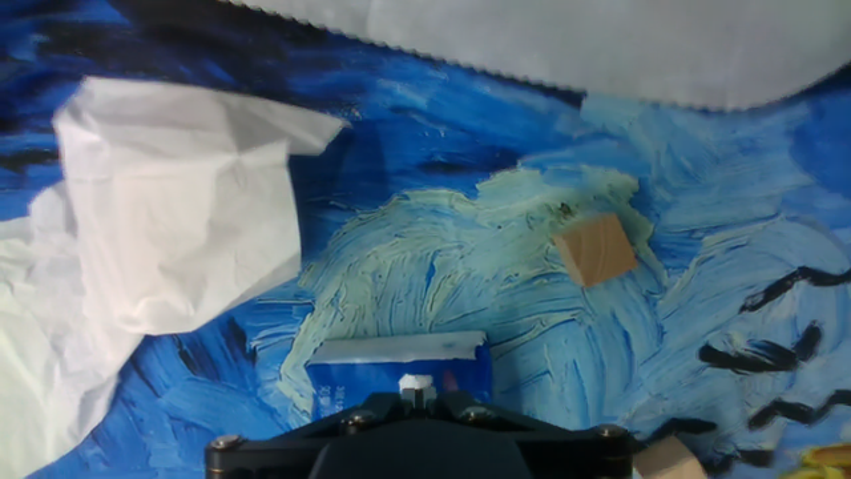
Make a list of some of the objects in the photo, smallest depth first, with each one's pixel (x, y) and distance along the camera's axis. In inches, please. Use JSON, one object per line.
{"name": "crumpled white tissue", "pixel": [174, 206], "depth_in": 10.2}
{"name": "blue tissue packet", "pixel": [342, 374], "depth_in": 11.4}
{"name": "wooden block", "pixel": [596, 250], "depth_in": 11.9}
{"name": "white paper sheet", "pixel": [708, 53], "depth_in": 12.5}

